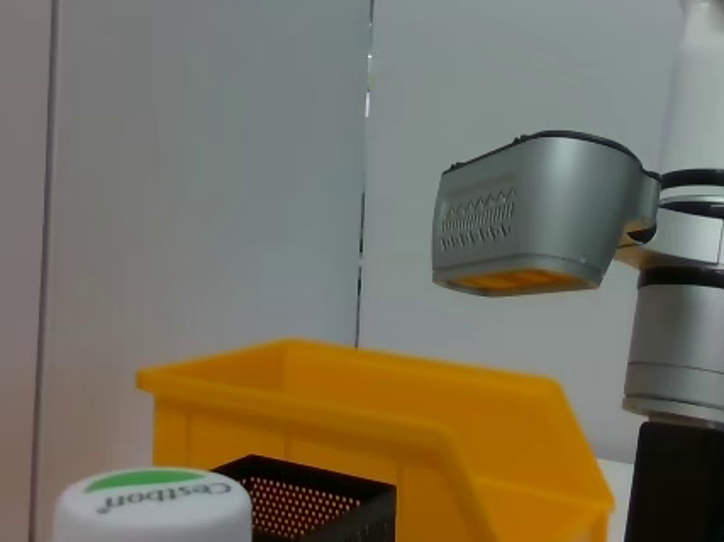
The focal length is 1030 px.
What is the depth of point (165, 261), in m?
0.72
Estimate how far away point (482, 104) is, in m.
0.94
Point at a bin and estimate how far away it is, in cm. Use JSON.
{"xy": [387, 427], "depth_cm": 46.5}
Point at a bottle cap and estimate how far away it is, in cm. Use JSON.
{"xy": [151, 517], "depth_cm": 16.2}
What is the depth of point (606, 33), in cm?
90.2
